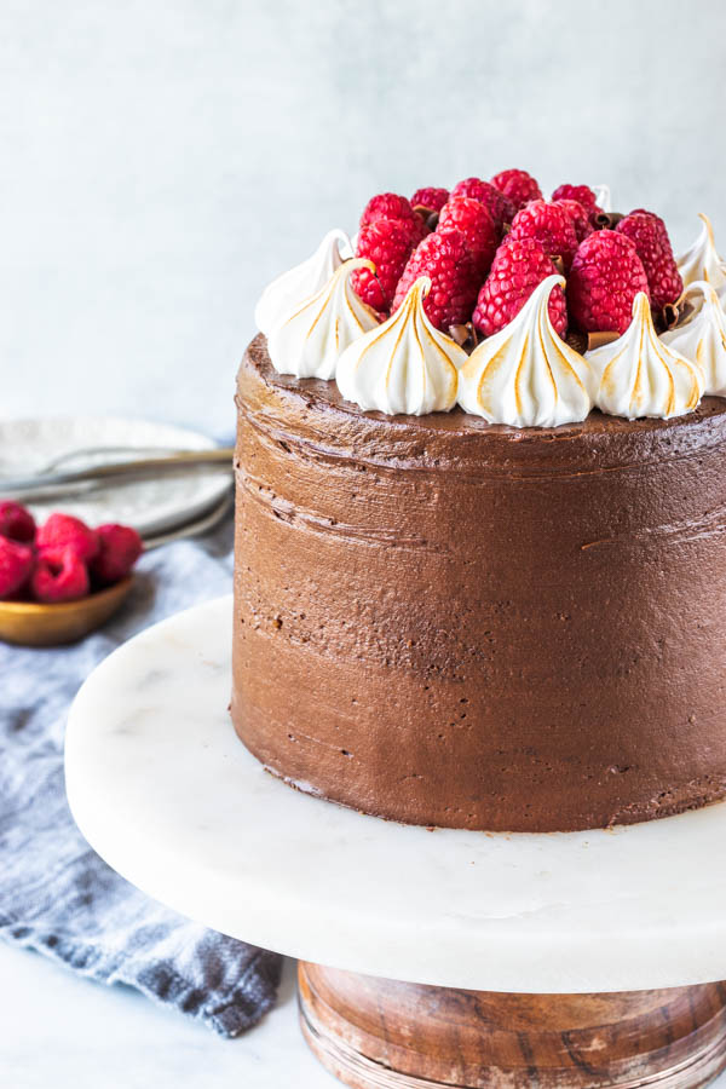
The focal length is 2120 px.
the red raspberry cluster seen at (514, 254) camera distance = 51.2 cm.
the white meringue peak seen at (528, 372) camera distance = 50.5 cm.
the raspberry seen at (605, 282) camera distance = 51.9 cm.
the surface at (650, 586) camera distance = 51.7 cm.
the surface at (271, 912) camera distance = 50.1 cm.
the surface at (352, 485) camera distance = 51.6 cm.
